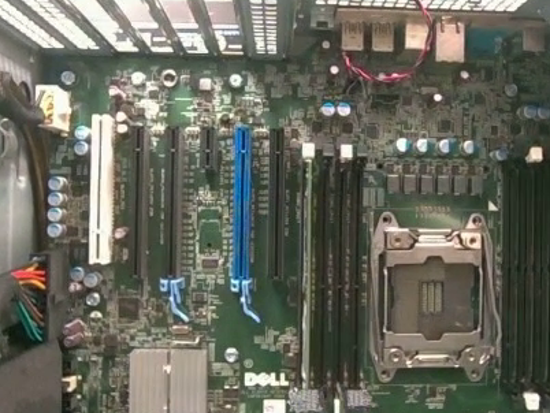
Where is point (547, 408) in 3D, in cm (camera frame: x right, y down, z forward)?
(16.4, 12.2, 31.3)

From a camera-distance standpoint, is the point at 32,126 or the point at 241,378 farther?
the point at 241,378

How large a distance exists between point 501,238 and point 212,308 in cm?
18.4

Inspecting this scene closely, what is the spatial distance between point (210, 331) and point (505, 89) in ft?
0.776

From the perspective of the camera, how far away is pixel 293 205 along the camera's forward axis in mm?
329

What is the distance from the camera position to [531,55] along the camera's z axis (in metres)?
0.320

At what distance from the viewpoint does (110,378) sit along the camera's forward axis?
327 millimetres

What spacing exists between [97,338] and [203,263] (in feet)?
0.253

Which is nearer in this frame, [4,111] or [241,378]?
[4,111]

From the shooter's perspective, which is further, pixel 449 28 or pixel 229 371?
pixel 229 371

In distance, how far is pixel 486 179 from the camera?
0.329 m

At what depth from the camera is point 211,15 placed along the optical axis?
262mm

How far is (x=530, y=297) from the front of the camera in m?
0.326

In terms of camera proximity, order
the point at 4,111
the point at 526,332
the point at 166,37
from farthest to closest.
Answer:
the point at 526,332 > the point at 166,37 > the point at 4,111

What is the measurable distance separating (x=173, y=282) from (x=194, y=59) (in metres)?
0.135

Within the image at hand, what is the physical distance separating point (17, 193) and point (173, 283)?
10.0 cm

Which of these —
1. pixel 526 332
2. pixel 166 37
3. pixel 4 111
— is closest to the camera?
pixel 4 111

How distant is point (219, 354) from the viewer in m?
0.327

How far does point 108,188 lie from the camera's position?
12.64 inches

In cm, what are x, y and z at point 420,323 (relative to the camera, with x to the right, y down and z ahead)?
(8.9, 7.2, 32.4)

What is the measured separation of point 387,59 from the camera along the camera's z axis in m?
0.328

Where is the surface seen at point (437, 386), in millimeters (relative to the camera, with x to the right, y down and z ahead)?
(100, 111, 327)

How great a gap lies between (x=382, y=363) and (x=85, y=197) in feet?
0.672
